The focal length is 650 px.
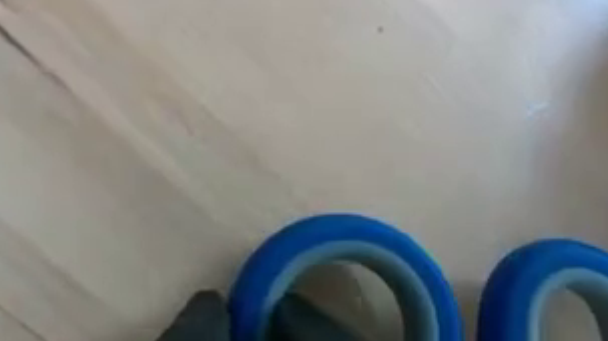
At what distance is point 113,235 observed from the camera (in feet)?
0.339

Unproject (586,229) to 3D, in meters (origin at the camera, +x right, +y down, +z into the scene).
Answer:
(0.053, 0.012, 0.133)

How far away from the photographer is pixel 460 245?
124 millimetres

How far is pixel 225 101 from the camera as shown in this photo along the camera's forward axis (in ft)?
0.373

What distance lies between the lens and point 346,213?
117 mm

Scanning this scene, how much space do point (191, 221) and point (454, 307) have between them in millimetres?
46

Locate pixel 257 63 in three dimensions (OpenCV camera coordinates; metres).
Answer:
(-0.009, -0.019, 0.117)

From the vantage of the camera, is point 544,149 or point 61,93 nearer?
point 61,93

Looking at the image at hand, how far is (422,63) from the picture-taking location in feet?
0.417

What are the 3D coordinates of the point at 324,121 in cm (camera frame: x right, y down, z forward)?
(0.3, -0.9, 11.9)

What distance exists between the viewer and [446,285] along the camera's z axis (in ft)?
0.362

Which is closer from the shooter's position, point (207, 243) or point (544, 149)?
point (207, 243)

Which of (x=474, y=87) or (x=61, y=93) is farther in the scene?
(x=474, y=87)

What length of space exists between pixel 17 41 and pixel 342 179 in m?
0.061

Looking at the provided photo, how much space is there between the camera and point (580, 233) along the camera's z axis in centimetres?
13.2

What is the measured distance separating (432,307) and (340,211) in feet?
0.074

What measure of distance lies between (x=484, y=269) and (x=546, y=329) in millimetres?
17

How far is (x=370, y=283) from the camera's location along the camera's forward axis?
0.116 meters

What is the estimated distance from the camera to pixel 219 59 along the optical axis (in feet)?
0.376

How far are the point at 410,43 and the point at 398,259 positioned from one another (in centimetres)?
4.3

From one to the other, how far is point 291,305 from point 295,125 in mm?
35
